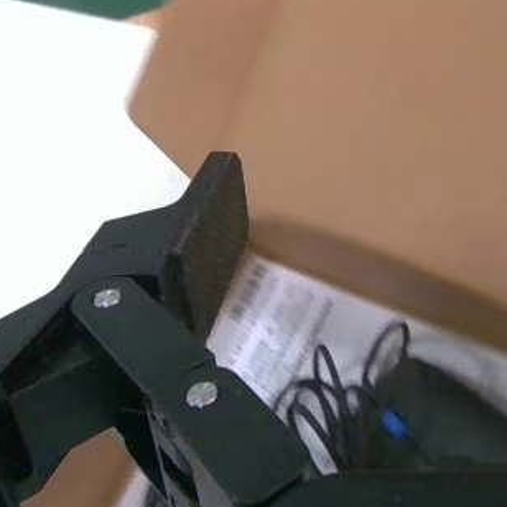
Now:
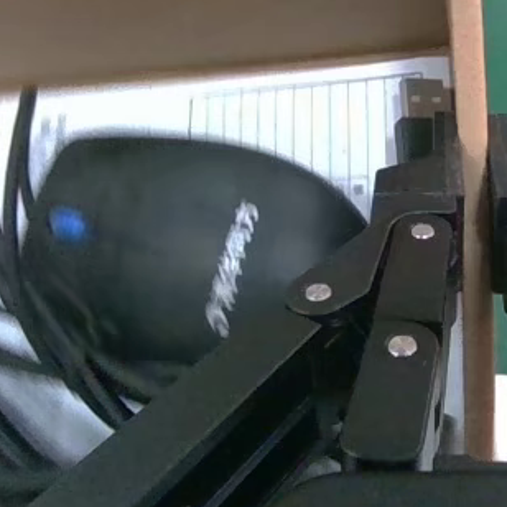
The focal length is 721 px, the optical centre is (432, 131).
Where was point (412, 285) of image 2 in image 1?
on the gripper
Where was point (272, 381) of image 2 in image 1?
on the gripper
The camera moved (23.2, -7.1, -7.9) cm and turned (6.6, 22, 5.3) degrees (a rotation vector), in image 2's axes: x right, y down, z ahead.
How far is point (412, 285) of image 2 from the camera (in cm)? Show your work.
In image 1: it moves with the camera, so can't triangulate
Depth by eye ≈ 10.1 cm
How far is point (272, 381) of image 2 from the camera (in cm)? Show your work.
In image 1: it moves with the camera, so can't triangulate
Depth by eye ≈ 8.6 cm
